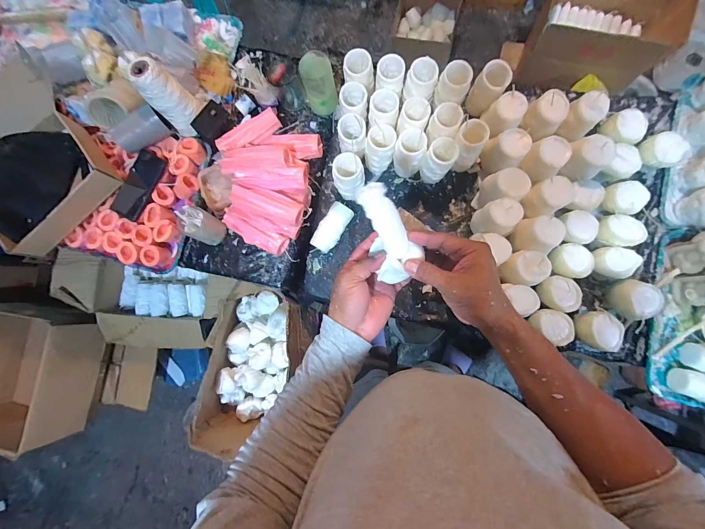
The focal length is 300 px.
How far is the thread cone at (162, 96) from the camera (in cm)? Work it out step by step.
Endpoints: (127, 72), (197, 133)
True span ≈ 20.9 cm
Span in the image = √((197 − 127)² + (133 − 72)²) = 93 px
Depth = focal length × true span / span in the image = 300 × 20.9 / 93 = 67.4 cm
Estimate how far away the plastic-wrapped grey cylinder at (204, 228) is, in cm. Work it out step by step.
Endpoints: (174, 211), (226, 233)
True span ≈ 12.9 cm
Span in the image = √((226 − 174)² + (233 − 211)²) = 56 px
Depth = focal length × true span / span in the image = 300 × 12.9 / 56 = 69.1 cm
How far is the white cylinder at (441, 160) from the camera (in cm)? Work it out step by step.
Endpoints: (451, 138), (425, 183)
True span ≈ 11.3 cm
Span in the image = √((451 − 425)² + (183 − 138)²) = 52 px
Depth = focal length × true span / span in the image = 300 × 11.3 / 52 = 65.2 cm
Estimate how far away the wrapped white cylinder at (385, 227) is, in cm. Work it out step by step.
Endpoints: (377, 182), (405, 280)
True span ≈ 12.5 cm
Span in the image = √((405 − 377)² + (280 − 182)²) = 102 px
Depth = focal length × true span / span in the image = 300 × 12.5 / 102 = 36.8 cm
